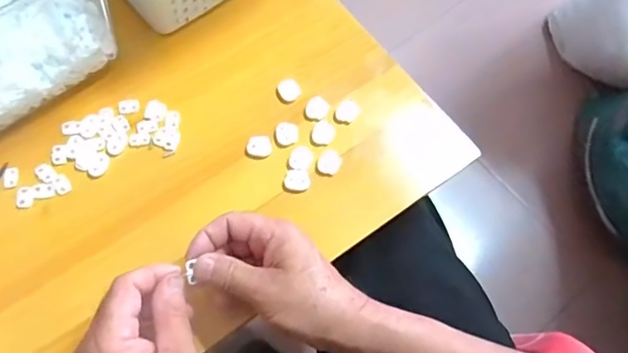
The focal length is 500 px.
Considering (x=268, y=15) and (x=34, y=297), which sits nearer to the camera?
(x=34, y=297)

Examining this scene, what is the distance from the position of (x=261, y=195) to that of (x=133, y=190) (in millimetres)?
117

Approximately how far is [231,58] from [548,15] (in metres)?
0.895

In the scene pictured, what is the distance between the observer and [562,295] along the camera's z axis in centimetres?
99.5

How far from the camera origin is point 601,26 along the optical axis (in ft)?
3.166

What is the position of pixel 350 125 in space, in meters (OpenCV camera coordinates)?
(0.032, -0.048, 0.472)

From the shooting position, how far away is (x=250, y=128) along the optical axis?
1.525 ft

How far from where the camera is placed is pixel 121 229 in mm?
430

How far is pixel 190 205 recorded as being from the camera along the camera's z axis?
1.461 feet

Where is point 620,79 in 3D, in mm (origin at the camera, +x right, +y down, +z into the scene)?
(566, -182, 977)

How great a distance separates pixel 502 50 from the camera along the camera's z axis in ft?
3.919

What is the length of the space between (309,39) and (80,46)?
0.708 feet

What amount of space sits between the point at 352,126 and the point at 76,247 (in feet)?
0.887

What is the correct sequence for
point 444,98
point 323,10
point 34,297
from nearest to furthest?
point 34,297 → point 323,10 → point 444,98

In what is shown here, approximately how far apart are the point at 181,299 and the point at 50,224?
16.6 centimetres

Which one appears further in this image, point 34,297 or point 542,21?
point 542,21

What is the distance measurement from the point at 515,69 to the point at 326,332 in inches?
39.91

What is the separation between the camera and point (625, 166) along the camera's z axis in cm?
82.4

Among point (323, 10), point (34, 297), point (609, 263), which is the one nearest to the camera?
point (34, 297)

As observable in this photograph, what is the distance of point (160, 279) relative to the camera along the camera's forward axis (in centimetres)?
34.1

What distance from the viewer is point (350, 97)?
0.479 m

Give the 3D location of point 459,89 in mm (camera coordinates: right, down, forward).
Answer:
(353, -216, 1263)

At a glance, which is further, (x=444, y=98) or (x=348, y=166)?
(x=444, y=98)
